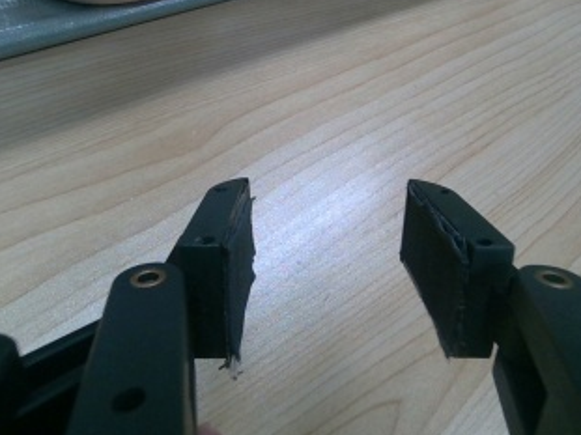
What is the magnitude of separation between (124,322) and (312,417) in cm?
8.6

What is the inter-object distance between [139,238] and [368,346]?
0.090m

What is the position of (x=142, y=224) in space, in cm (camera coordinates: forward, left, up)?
(14.8, 5.3, -0.3)

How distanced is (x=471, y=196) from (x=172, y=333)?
16.2cm

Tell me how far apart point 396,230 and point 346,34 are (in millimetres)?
122

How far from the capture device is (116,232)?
14.5 centimetres

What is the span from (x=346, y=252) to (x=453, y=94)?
4.77 inches

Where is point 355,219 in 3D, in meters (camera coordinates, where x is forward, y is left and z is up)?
(0.167, -0.027, -0.001)

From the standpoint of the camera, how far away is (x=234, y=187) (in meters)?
0.104

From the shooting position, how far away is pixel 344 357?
0.139 meters

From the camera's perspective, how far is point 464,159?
0.196 m

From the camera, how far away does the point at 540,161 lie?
20.6 cm

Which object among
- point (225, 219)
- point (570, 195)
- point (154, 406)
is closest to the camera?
point (154, 406)

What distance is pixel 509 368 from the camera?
7.2 centimetres

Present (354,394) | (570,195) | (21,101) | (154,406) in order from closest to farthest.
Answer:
(154,406)
(354,394)
(21,101)
(570,195)

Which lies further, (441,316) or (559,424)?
(441,316)

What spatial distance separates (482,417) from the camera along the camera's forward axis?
5.41 inches

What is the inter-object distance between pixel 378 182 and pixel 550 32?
201 millimetres

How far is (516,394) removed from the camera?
0.221ft

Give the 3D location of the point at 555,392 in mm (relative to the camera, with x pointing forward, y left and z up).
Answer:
(55, -37, -24)

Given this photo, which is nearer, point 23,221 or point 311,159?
point 23,221

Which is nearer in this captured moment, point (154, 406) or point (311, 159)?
point (154, 406)

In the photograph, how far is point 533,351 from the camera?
0.205ft
